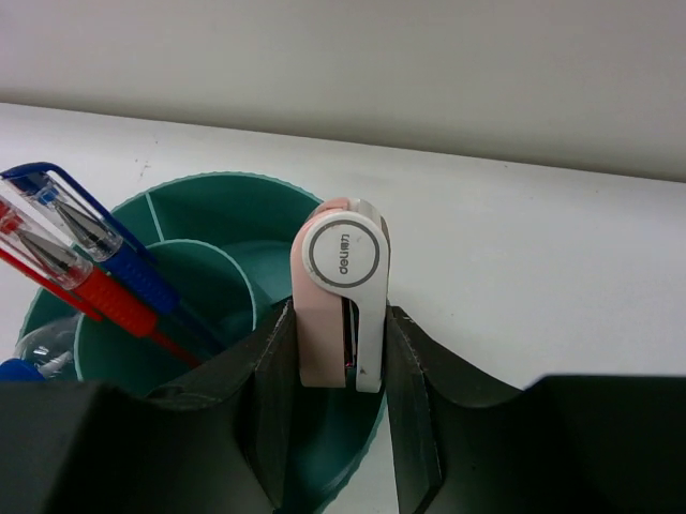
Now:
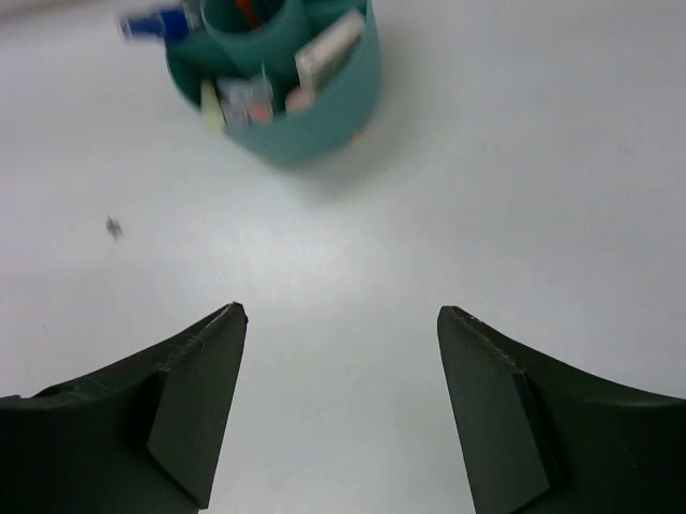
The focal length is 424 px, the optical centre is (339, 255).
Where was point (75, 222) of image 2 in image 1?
out of view
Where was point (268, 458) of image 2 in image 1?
out of view
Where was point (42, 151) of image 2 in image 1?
out of view
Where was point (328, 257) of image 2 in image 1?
out of view
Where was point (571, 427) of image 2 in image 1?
on the gripper
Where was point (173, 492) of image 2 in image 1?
on the gripper
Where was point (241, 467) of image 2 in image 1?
out of view
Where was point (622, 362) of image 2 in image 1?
out of view
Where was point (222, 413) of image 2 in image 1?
on the gripper
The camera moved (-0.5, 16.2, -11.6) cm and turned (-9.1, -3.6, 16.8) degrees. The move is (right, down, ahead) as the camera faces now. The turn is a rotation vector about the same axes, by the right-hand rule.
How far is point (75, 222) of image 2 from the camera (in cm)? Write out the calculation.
In image 1: out of view, so can't triangulate
Estimated depth ~ 41.8 cm
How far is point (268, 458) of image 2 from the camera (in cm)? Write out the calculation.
In image 1: out of view, so can't triangulate
Estimated depth ~ 33.0 cm
